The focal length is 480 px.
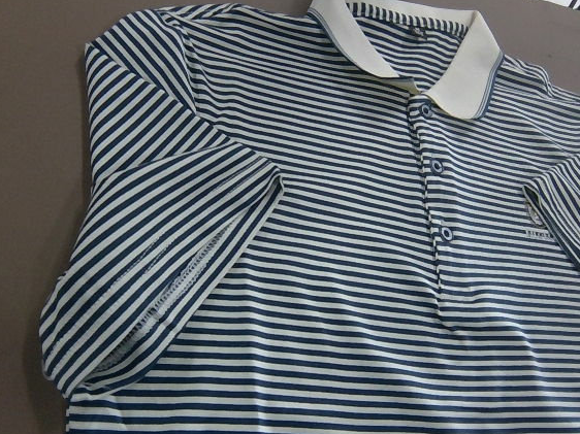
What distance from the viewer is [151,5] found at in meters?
0.32

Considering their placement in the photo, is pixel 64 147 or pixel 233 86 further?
pixel 233 86

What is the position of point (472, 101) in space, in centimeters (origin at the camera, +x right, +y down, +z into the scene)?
(14.3, -9.1, 38.5)

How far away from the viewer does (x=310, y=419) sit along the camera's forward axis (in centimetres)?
24.6

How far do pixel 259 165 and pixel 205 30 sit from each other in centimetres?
10.6

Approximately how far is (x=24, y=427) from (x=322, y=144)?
0.754ft

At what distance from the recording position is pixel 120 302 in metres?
0.22

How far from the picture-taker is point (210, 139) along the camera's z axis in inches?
11.33

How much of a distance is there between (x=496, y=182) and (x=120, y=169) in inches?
10.81

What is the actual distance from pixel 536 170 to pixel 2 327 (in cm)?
38.8

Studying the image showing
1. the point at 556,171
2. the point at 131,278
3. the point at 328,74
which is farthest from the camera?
the point at 556,171

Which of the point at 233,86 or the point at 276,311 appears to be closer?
the point at 276,311

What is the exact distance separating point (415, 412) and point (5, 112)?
0.28 meters

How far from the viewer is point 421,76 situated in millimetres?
387

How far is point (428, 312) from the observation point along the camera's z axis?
0.30 metres

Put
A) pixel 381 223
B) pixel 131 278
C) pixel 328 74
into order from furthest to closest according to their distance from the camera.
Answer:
pixel 328 74 → pixel 381 223 → pixel 131 278

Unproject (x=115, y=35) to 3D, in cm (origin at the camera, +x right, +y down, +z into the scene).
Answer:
(-10.5, -10.9, 28.8)

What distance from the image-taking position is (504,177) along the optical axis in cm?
37.8

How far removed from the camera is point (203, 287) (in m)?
0.25

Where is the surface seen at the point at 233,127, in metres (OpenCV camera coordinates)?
(-0.035, -0.056, 0.303)

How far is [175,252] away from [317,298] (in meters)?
0.08

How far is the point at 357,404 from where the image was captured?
25.9 cm

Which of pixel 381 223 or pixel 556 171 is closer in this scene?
pixel 381 223
